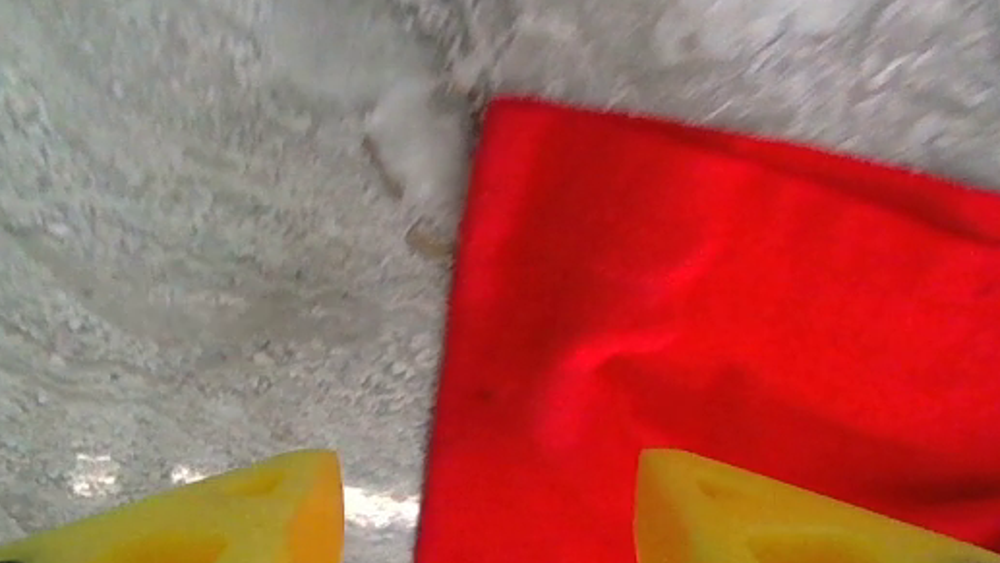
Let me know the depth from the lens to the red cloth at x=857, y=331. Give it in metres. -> 0.124 m
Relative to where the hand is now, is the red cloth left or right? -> right
